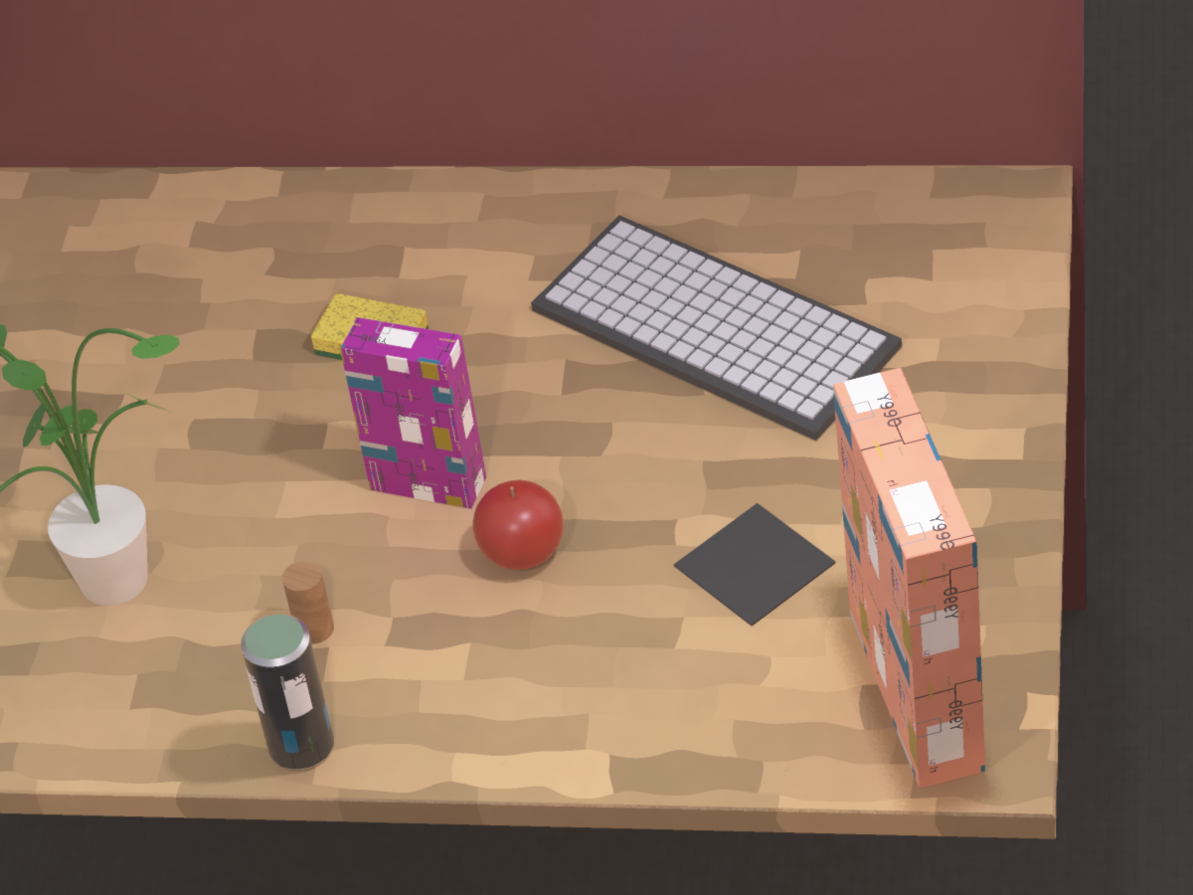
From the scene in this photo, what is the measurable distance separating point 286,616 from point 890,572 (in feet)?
1.542

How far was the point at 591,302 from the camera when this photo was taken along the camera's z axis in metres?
3.178

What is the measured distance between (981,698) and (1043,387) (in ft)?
1.386

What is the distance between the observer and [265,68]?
3.279 m

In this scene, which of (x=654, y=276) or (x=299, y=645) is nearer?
(x=299, y=645)

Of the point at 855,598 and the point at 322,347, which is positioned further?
the point at 322,347

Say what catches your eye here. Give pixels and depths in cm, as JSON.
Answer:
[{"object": "keyboard", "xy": [715, 325], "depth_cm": 314.3}, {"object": "box", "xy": [911, 577], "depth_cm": 262.3}]

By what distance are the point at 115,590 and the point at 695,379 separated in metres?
0.522

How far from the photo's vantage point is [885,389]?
2.724 meters

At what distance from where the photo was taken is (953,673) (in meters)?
2.711

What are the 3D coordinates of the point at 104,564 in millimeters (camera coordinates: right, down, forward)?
(-398, 95, 2962)

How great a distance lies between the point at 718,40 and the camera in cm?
319.9

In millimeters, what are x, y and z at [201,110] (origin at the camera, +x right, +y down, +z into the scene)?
(-359, -306, 3326)

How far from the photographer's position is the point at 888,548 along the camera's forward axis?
8.761 ft

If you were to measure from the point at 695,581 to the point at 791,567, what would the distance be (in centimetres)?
7.9

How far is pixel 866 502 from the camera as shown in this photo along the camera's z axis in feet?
8.911

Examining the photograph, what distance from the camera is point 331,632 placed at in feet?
9.731
